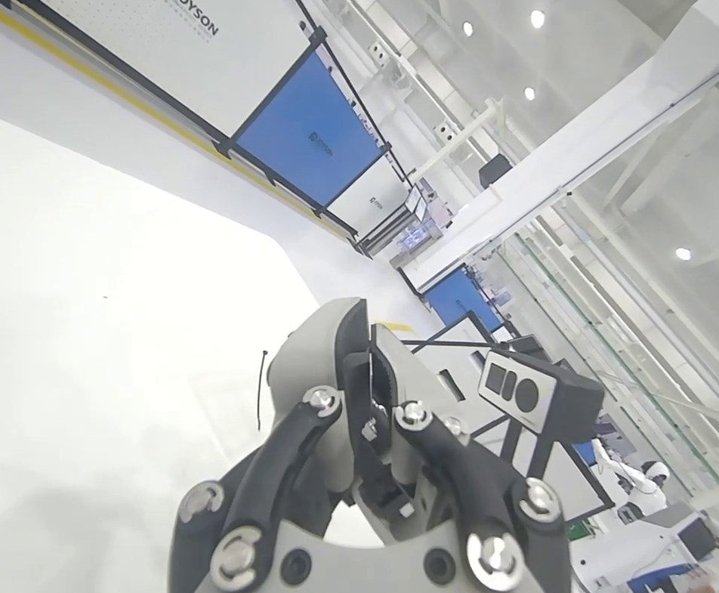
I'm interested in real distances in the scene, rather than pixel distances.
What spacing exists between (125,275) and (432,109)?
5.398 m

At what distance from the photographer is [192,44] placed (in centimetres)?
182.2

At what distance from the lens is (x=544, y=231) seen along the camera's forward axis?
478.9 cm

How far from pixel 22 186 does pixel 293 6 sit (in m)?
2.318

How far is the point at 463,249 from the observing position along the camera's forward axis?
3600 mm

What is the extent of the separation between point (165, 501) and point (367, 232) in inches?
150.38

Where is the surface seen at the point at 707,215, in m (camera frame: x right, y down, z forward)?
(3.263, -0.767, 3.147)

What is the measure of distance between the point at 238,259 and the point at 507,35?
502.5cm

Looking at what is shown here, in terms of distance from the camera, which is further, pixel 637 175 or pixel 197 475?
pixel 637 175

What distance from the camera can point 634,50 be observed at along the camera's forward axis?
2.947 meters

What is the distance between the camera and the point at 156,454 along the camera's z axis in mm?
267

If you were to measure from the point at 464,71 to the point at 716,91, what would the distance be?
3020 millimetres

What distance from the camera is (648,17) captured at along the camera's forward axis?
8.974ft

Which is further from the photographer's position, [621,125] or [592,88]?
[592,88]

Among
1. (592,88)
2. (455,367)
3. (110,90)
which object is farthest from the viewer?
(592,88)

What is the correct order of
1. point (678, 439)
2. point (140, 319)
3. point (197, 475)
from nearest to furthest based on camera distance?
1. point (197, 475)
2. point (140, 319)
3. point (678, 439)

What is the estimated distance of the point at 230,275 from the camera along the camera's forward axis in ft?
1.713

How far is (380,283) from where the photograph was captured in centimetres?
356.3

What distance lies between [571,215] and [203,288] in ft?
17.120

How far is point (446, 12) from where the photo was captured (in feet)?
15.388

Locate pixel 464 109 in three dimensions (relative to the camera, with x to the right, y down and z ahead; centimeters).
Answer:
(145.5, -257.0, 492.6)

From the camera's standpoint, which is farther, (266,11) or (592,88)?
(592,88)

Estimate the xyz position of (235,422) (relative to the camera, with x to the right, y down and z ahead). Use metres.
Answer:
(-0.131, 0.133, 0.351)
